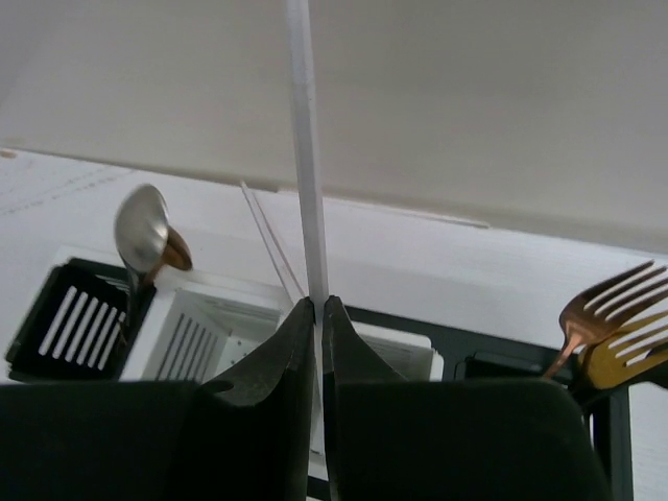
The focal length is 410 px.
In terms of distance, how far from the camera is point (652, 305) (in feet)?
0.637

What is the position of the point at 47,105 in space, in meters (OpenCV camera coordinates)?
(-0.298, -0.152, 0.420)

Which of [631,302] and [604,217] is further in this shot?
[604,217]

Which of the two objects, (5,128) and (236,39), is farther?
(5,128)

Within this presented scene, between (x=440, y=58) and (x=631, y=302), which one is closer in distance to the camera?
(x=631, y=302)

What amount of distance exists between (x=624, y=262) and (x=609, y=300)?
0.752ft

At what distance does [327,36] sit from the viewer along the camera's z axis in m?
0.271

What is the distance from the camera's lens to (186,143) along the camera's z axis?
0.423 m

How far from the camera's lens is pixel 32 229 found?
0.470m

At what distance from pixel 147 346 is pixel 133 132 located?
0.268m

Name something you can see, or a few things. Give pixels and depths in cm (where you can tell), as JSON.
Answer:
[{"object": "white holders", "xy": [199, 329], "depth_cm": 31.1}, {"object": "white chopstick", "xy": [305, 157]}, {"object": "silver spoon", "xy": [143, 223], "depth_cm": 22.6}]

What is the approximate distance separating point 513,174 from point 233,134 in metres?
0.257

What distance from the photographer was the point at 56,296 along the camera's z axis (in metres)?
0.289

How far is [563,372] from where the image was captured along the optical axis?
0.730 ft

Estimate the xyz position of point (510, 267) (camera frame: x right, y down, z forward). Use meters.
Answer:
(0.166, 0.013, 0.390)

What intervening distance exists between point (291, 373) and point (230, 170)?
0.402 m

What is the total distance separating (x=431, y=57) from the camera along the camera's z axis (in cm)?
26.7

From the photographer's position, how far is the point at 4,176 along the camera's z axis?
0.509 meters
